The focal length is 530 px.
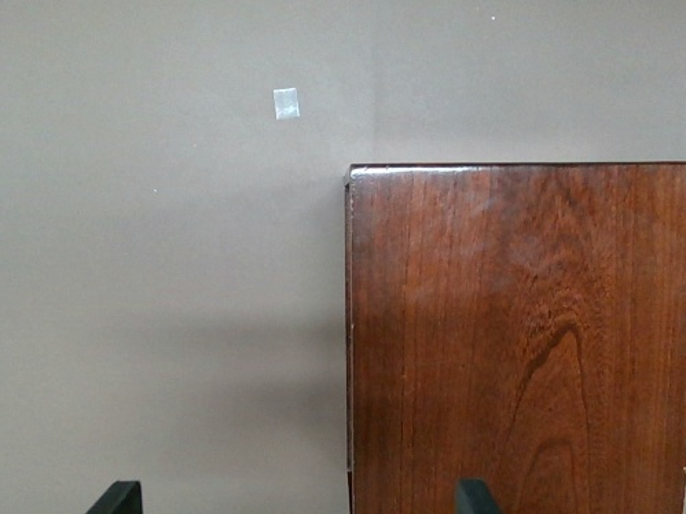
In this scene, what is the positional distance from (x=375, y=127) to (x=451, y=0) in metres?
0.145

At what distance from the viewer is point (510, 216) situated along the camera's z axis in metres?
0.372

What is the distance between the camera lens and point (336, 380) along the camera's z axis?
597 mm

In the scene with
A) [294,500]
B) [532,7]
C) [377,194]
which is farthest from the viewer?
[294,500]

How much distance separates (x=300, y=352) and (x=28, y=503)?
0.376 m

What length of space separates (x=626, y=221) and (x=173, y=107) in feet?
1.430

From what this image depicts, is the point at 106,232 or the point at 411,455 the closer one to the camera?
the point at 411,455

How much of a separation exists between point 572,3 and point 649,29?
0.085 m

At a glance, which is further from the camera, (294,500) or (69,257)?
(294,500)

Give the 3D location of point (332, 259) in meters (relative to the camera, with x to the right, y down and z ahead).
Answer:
(-0.012, 0.003, 0.582)

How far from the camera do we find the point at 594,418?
15.33 inches

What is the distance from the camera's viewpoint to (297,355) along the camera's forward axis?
0.593 metres

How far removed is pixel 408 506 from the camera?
39.4 cm

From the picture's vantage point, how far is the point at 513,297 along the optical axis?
378mm

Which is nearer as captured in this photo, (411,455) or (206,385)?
(411,455)

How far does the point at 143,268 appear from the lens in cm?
57.7

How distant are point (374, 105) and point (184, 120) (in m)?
0.198

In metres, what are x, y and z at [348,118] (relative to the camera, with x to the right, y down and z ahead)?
(0.005, -0.144, 0.566)

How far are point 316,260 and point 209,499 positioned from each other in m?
0.312

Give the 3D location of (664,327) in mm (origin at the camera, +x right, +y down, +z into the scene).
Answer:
(232, 51, 384)

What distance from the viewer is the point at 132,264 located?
1.890 ft

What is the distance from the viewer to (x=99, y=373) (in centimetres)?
58.8

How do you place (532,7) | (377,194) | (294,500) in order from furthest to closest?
(294,500), (532,7), (377,194)
